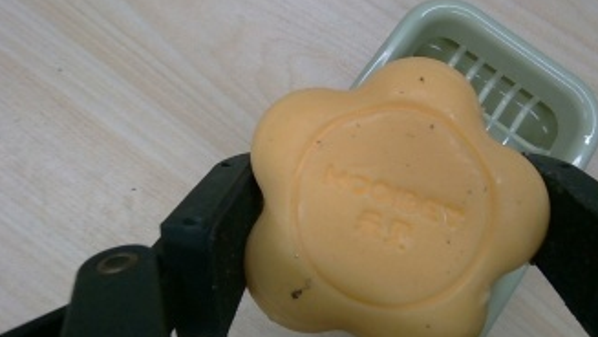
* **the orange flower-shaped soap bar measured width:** 5.8 centimetres
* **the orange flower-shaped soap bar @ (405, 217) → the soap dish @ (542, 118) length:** 11.7 centimetres
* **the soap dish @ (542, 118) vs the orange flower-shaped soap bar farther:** the soap dish
